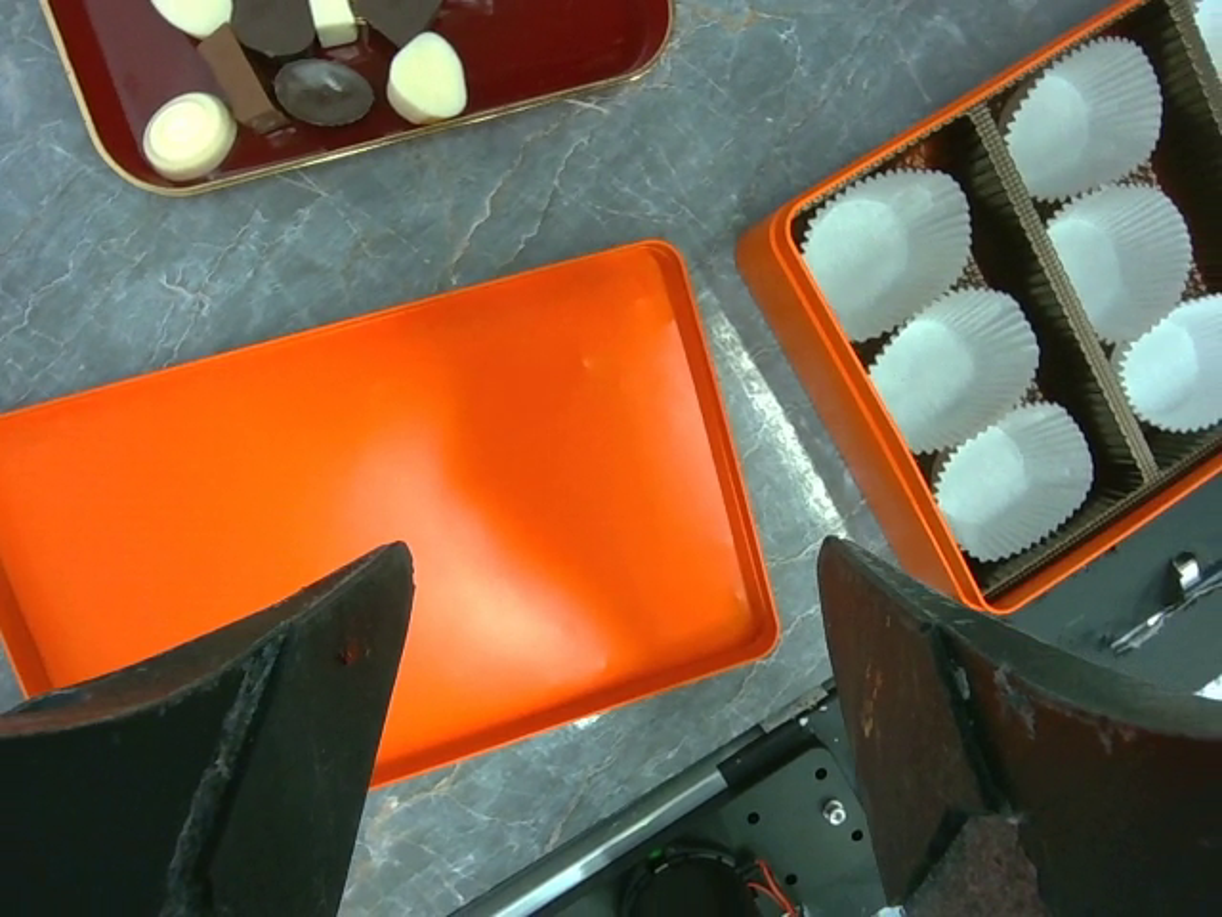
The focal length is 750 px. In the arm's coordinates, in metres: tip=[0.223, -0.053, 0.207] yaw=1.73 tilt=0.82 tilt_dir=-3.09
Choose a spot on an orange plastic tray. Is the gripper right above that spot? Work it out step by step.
Orange plastic tray: at (524, 428)
Spot straight below the gripper: (569, 472)
Gap right in the picture ≈ -0.021 m
Gap up in the picture ≈ 0.021 m
Picture right, in the arm's axes = (cos(yaw), sin(yaw)) = (cos(1.73), sin(1.73)) = (-0.159, 0.987)
Picture up, in the arm's axes = (-sin(yaw), cos(yaw)) = (-0.987, -0.159)
Move = gap right * picture right + gap up * picture up = -0.021 * (-0.159, 0.987) + 0.021 * (-0.987, -0.159) = (-0.017, -0.024) m
Goal = tip + move = (0.223, -0.053) + (-0.017, -0.024) = (0.206, -0.077) m
Distance to move = sqrt((-0.017)^2 + (-0.024)^2) = 0.029 m
Lined up (within 0.02 m)? 0.029 >= 0.02, so no
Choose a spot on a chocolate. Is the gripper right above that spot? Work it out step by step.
Chocolate: at (325, 94)
Spot straight below the gripper: (569, 472)
Gap right in the picture ≈ -0.098 m
Gap up in the picture ≈ 0.154 m
Picture right, in the arm's axes = (cos(yaw), sin(yaw)) = (cos(1.73), sin(1.73)) = (-0.159, 0.987)
Picture up, in the arm's axes = (-sin(yaw), cos(yaw)) = (-0.987, -0.159)
Move = gap right * picture right + gap up * picture up = -0.098 * (-0.159, 0.987) + 0.154 * (-0.987, -0.159) = (-0.136, -0.121) m
Goal = tip + move = (0.223, -0.053) + (-0.136, -0.121) = (0.087, -0.174) m
Distance to move = sqrt((-0.136)^2 + (-0.121)^2) = 0.182 m
Lined up (within 0.02 m)? 0.182 >= 0.02, so no
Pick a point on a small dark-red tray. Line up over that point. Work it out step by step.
Small dark-red tray: at (527, 52)
Spot straight below the gripper: (569, 472)
Gap right in the picture ≈ -0.018 m
Gap up in the picture ≈ 0.184 m
Picture right, in the arm's axes = (cos(yaw), sin(yaw)) = (cos(1.73), sin(1.73)) = (-0.159, 0.987)
Picture up, in the arm's axes = (-sin(yaw), cos(yaw)) = (-0.987, -0.159)
Move = gap right * picture right + gap up * picture up = -0.018 * (-0.159, 0.987) + 0.184 * (-0.987, -0.159) = (-0.179, -0.047) m
Goal = tip + move = (0.223, -0.053) + (-0.179, -0.047) = (0.044, -0.100) m
Distance to move = sqrt((-0.179)^2 + (-0.047)^2) = 0.185 m
Lined up before moving (within 0.02 m)? 0.185 >= 0.02, so no
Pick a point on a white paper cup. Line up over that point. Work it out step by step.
White paper cup: at (957, 367)
Spot straight below the gripper: (569, 472)
Gap right in the picture ≈ 0.187 m
Gap up in the picture ≈ 0.049 m
Picture right, in the arm's axes = (cos(yaw), sin(yaw)) = (cos(1.73), sin(1.73)) = (-0.159, 0.987)
Picture up, in the arm's axes = (-sin(yaw), cos(yaw)) = (-0.987, -0.159)
Move = gap right * picture right + gap up * picture up = 0.187 * (-0.159, 0.987) + 0.049 * (-0.987, -0.159) = (-0.078, 0.177) m
Goal = tip + move = (0.223, -0.053) + (-0.078, 0.177) = (0.145, 0.124) m
Distance to move = sqrt((-0.078)^2 + 0.177^2) = 0.193 m
Lined up before moving (within 0.02 m)? 0.193 >= 0.02, so no
